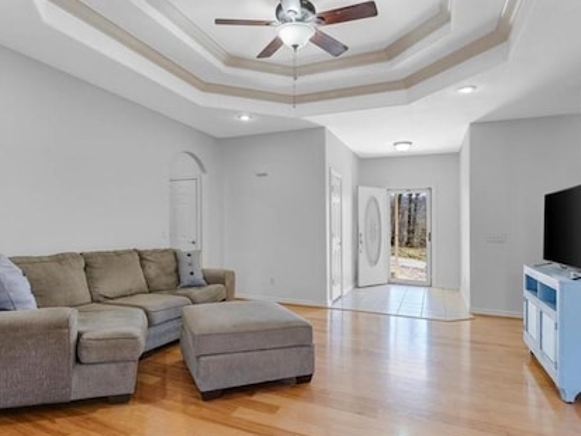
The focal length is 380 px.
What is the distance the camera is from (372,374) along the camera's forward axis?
299cm

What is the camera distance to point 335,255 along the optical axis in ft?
20.0

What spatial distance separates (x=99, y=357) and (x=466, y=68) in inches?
152

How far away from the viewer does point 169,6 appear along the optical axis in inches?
122

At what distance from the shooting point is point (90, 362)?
2275mm

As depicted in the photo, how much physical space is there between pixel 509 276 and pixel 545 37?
310cm

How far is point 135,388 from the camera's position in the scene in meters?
2.63

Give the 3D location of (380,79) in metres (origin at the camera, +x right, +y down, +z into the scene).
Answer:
(0.99, -1.55, 4.51)

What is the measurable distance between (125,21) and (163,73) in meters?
0.78

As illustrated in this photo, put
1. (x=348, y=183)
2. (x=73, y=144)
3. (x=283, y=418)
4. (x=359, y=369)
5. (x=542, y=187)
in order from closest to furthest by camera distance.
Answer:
(x=283, y=418)
(x=359, y=369)
(x=73, y=144)
(x=542, y=187)
(x=348, y=183)

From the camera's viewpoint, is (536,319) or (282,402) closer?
(282,402)

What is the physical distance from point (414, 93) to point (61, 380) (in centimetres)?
423

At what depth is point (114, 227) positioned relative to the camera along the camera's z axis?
4158mm

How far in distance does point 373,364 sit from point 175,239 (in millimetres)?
3898

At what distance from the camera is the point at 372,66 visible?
4.27m

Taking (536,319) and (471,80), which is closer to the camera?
(536,319)

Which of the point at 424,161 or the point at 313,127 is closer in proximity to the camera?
the point at 313,127

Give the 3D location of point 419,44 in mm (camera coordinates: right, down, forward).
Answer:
(1171, -1584, 3723)

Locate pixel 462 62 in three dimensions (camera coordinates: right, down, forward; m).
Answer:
(1.57, -1.43, 3.78)

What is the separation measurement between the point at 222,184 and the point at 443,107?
3307 mm

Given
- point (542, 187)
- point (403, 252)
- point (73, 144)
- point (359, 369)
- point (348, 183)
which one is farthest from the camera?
point (403, 252)

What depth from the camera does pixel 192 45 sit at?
363 centimetres

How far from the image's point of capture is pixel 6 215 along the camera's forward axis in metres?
3.04
